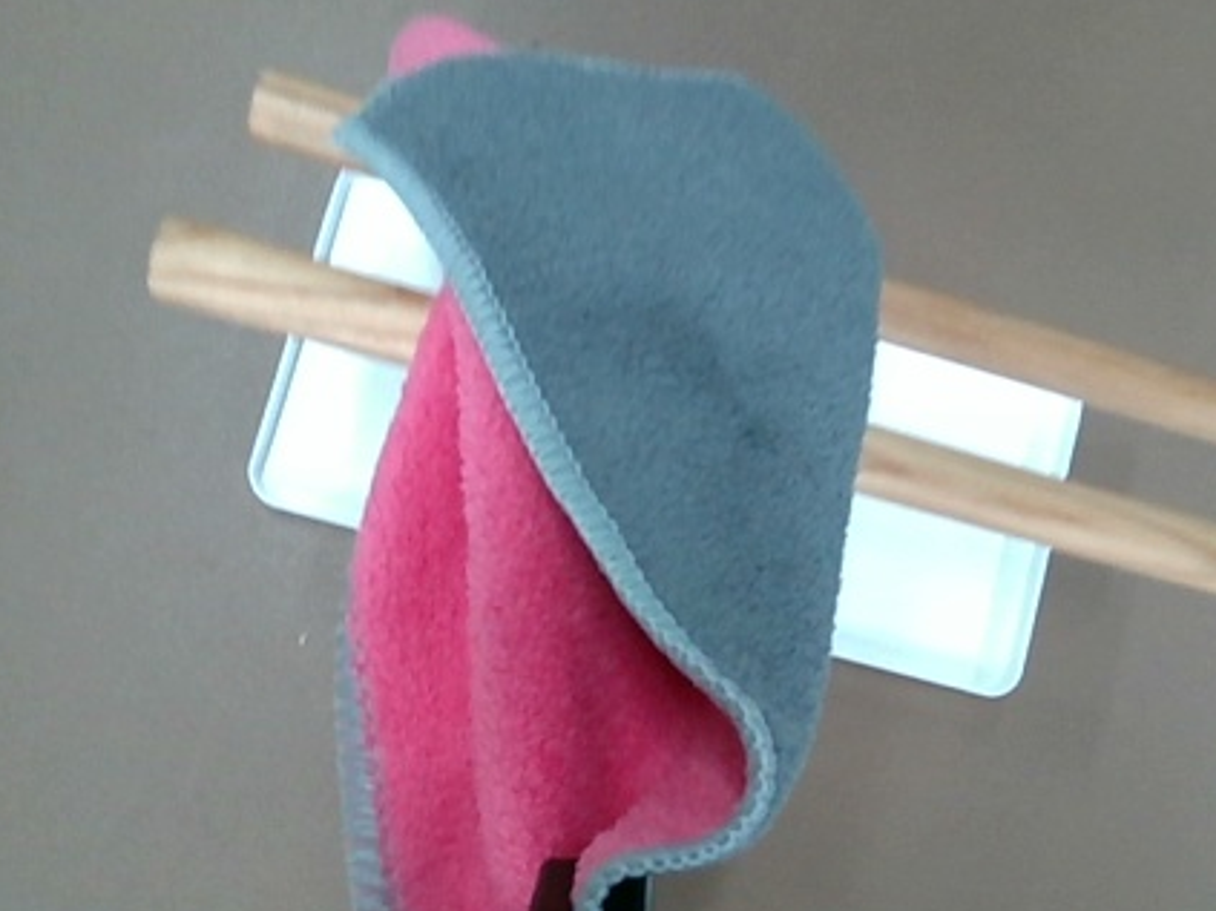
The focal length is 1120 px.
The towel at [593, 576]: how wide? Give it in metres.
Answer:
Around 0.072 m, I'd say.
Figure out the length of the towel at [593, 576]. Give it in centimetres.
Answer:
That's around 11.6 cm.
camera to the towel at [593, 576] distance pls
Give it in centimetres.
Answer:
I'd say 15.4 cm.
